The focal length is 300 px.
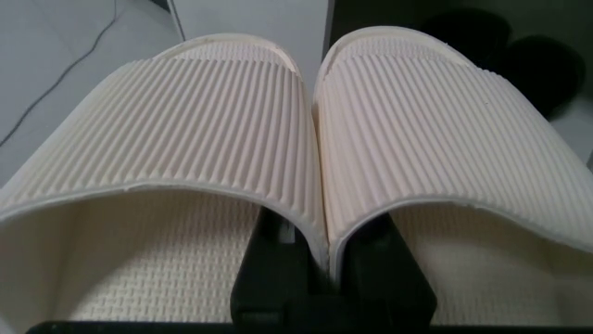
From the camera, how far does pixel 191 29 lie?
0.43 meters

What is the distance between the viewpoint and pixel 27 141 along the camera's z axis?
91.7 cm

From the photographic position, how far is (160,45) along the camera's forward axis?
1194 millimetres

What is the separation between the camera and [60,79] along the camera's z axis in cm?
107.4

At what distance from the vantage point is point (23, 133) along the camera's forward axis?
93.4 cm

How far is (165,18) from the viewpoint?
3.757 ft

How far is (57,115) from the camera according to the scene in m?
0.97
